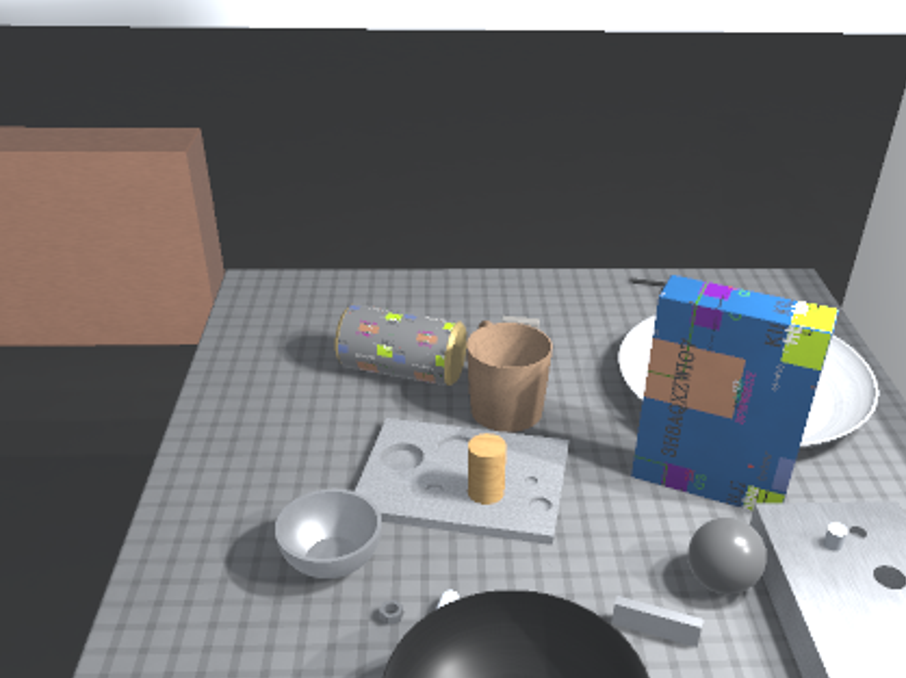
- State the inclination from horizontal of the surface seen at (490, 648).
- around 40 degrees
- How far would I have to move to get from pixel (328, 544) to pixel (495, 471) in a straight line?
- around 14.9 centimetres
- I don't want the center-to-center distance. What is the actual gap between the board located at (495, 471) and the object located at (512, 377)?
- around 1.2 centimetres
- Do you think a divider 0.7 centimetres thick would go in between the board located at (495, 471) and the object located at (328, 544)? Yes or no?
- yes
